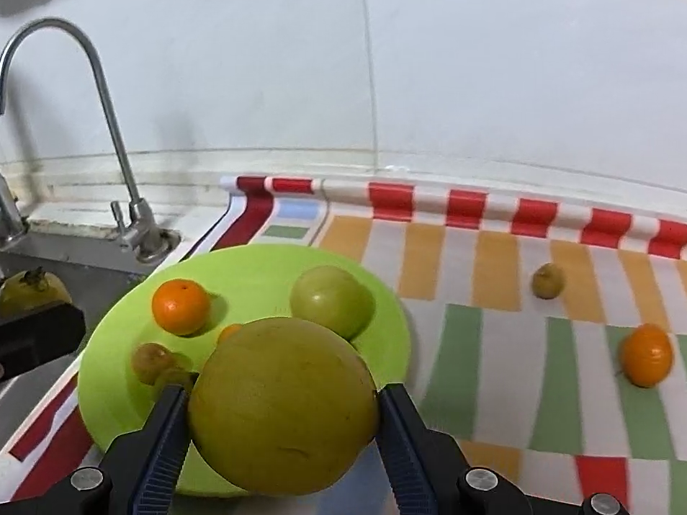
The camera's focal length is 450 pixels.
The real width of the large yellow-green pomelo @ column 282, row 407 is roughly 0.045 metres.
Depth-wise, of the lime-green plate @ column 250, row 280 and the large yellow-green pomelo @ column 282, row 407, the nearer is the large yellow-green pomelo.
